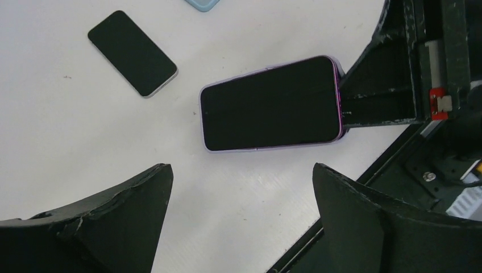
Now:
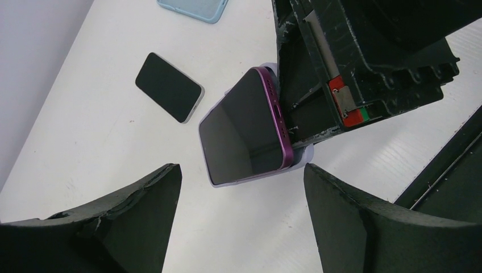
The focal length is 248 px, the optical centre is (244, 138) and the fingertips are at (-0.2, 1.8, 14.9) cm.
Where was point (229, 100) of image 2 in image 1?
[270, 75]
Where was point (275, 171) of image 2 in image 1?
[320, 142]
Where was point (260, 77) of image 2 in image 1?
[332, 64]
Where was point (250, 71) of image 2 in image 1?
[318, 58]
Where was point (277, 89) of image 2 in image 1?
[341, 79]
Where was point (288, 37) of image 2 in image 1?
[378, 46]
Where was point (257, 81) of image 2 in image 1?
[325, 66]
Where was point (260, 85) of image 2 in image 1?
[328, 70]
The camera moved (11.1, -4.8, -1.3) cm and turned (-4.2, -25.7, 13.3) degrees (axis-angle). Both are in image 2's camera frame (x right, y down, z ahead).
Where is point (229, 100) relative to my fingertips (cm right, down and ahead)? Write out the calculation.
Same point in image 1: (270, 75)
Lens distortion: small
With the camera's turn undone = (270, 75) rotated by (4.2, 25.7, -13.3) degrees = (376, 24)
Shift in x = 376 - 229 = 147 px
Pixels from centre = 376 - 244 = 132 px
Depth = (focal length × move right - pixels from centre × move ahead) / shift = (248 × 11.1 - 132 × (-1.3)) / 147 = (2752.8 - (-171.6)) / 147 = 2924.4 / 147 = 19.9 cm
Right of the camera = (x - centre x) × depth / focal length = (229 - 244) × 19.9 / 248 = -1.2 cm
Down from the camera = (y - centre y) × depth / focal length = (100 - 138) × 19.9 / 248 = -3.0 cm
Offset = (right, down, depth) - fingertips = (-1.2, -3.0, 19.9) - (-0.2, 1.8, 14.9) = (-1.0, -4.8, 5.0) cm
Is that point where the fingertips would close? no
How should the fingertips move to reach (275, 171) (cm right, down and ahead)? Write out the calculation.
Same point in image 1: (320, 142)
Lens distortion: small
With the camera's turn undone = (320, 142) rotated by (4.2, 25.7, -13.3) degrees = (469, 83)
Shift in x = 469 - 275 = 194 px
Pixels from centre = 469 - 244 = 225 px
Depth = (focal length × move right - pixels from centre × move ahead) / shift = (248 × 11.1 - 225 × (-1.3)) / 194 = (2752.8 - (-292.5)) / 194 = 3045.3 / 194 = 15.7 cm
Right of the camera = (x - centre x) × depth / focal length = (275 - 244) × 15.7 / 248 = 2.0 cm
Down from the camera = (y - centre y) × depth / focal length = (171 - 138) × 15.7 / 248 = 2.1 cm
Offset = (right, down, depth) - fingertips = (2.0, 2.1, 15.7) - (-0.2, 1.8, 14.9) = (2.2, 0.3, 0.8) cm
Is that point where the fingertips would close? maybe
